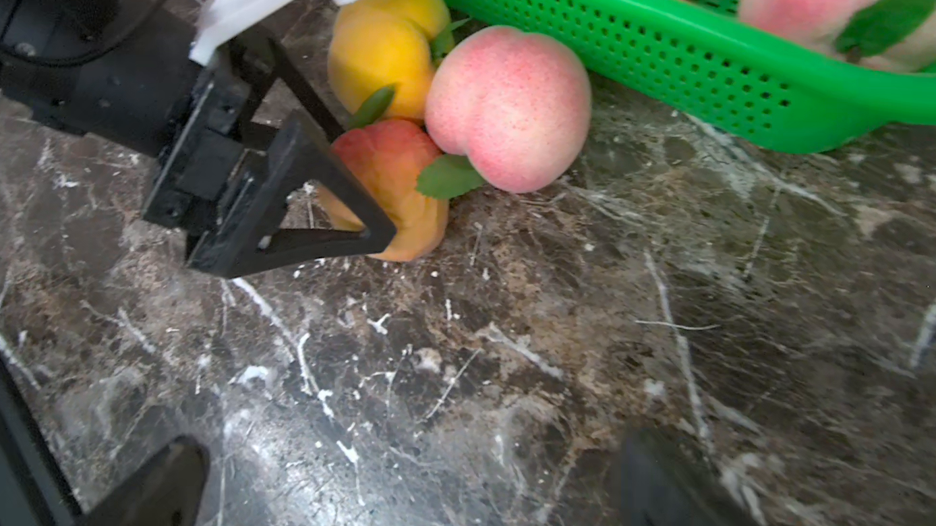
Could you estimate how far the bright green perforated plastic basket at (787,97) is from the camera in cm? Digits only.
18.6
What's the offset between my fingertips and the pink peach at (508,106), per axis of my own frame in cm? Digits only. Positive means right and up and forward.
[+4.1, +3.0, +13.8]
How much lateral travel brings the tool tip in line with the bright green perforated plastic basket in cm? Digits only. Count right as positive.
+15.1
